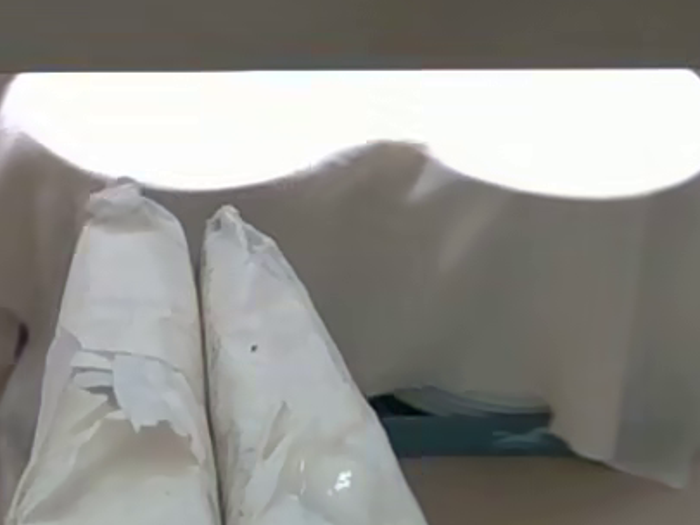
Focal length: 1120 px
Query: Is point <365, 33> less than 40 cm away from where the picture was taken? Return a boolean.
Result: False
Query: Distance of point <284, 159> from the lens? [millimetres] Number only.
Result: 766
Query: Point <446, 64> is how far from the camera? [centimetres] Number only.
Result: 59
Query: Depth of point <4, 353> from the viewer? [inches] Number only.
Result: 36
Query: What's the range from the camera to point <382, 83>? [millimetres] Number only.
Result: 801
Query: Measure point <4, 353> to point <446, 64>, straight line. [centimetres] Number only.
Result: 51
